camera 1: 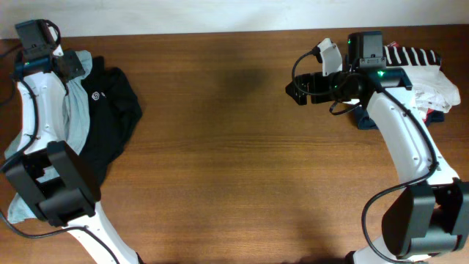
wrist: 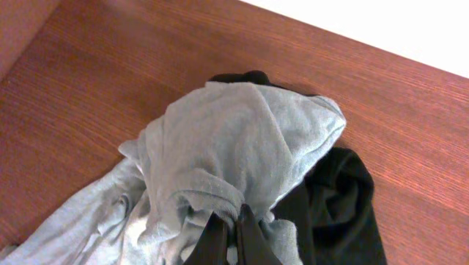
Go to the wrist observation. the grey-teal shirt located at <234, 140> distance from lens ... 12 cm
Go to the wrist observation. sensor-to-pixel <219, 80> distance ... 28 cm
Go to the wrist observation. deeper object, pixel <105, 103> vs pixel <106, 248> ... Pixel <105, 103>
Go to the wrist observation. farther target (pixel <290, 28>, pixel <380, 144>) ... Pixel <290, 28>
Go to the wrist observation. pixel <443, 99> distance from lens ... 26 cm
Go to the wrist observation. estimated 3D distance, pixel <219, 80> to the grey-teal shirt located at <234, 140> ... 18 cm
